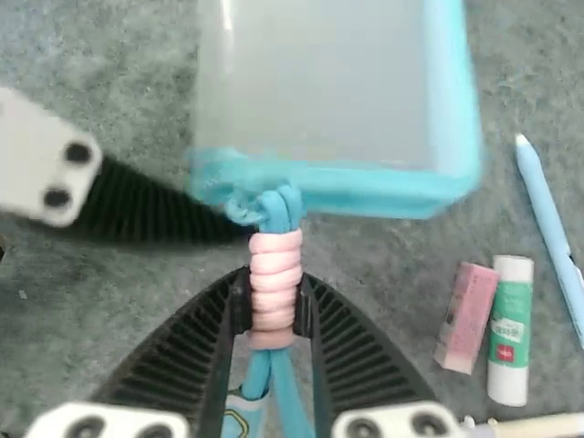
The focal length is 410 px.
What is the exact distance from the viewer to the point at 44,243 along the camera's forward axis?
21.0cm

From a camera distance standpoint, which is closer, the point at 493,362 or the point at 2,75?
the point at 2,75

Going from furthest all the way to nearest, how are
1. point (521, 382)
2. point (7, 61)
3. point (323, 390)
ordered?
1. point (521, 382)
2. point (7, 61)
3. point (323, 390)

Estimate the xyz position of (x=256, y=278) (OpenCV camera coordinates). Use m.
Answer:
(-0.014, 0.018, 0.127)

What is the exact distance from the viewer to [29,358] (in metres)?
0.210

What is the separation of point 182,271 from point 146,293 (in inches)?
0.84

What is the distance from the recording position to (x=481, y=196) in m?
0.239

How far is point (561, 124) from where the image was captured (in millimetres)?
246

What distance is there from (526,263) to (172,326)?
0.200 metres

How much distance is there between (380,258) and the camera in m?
0.232

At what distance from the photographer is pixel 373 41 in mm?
214

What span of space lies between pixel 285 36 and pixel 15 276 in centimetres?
18.3

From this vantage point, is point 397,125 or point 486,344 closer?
point 397,125

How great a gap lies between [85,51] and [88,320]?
0.138 metres

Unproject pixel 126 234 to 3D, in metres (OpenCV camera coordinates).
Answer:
(-0.042, 0.004, 0.100)

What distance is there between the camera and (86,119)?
21.2 cm

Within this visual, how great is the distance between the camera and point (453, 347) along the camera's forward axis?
22.4 cm

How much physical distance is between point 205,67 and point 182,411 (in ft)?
0.610

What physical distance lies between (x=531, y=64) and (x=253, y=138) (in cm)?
17.1

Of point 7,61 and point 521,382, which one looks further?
point 521,382

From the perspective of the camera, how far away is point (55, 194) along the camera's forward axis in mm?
84

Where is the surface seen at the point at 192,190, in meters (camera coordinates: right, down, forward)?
(-0.057, -0.015, 0.218)

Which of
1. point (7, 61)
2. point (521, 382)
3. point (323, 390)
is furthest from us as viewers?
point (521, 382)
